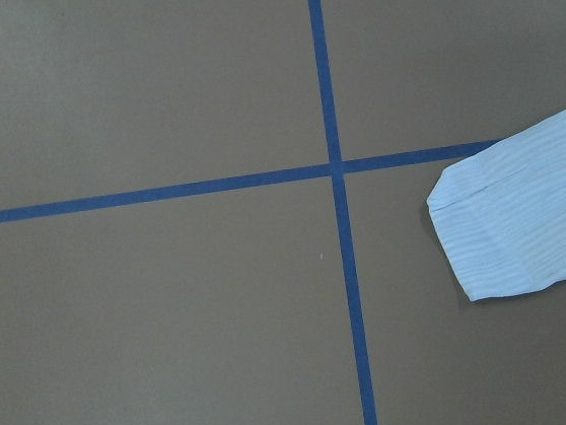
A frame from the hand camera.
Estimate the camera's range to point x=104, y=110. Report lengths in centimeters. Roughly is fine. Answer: Approximately 39 cm.
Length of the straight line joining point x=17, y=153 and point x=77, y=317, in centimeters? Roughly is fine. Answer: approx 14 cm
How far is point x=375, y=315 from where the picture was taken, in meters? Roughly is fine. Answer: That's 0.37 m.
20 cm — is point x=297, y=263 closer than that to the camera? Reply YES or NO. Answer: NO.
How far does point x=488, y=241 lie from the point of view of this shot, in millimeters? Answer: I'd estimate 359 mm.
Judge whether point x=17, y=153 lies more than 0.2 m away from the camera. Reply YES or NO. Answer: YES.
